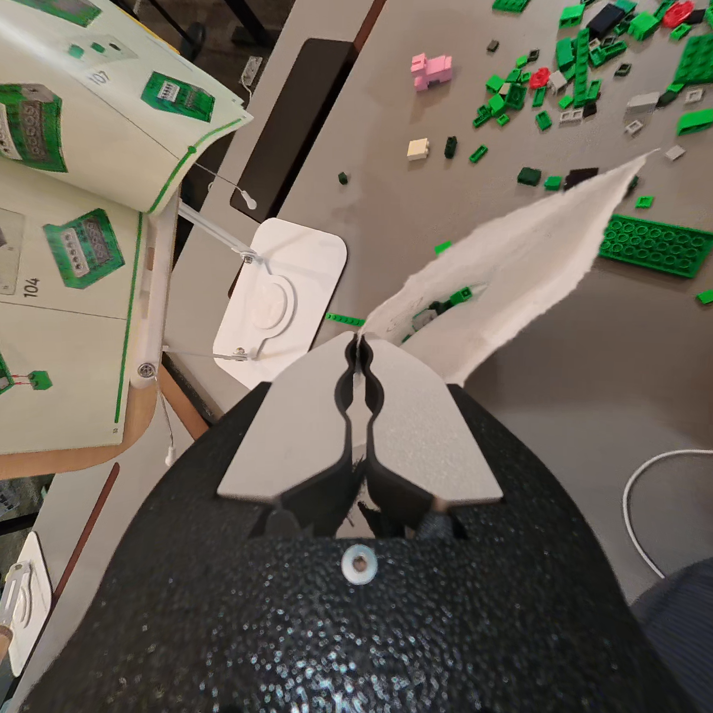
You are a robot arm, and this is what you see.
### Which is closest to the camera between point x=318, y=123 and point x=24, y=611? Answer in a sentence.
That would be point x=318, y=123.

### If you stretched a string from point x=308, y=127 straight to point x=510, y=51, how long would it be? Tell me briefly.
Best guess: 246 mm.

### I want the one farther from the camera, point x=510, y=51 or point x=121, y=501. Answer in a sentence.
Point x=121, y=501 is deeper.

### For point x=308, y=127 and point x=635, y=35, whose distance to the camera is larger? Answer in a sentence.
Point x=308, y=127 is further away.

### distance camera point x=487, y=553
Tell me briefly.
About 51 mm from the camera.

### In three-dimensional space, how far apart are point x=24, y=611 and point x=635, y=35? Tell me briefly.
Just about 1173 mm.

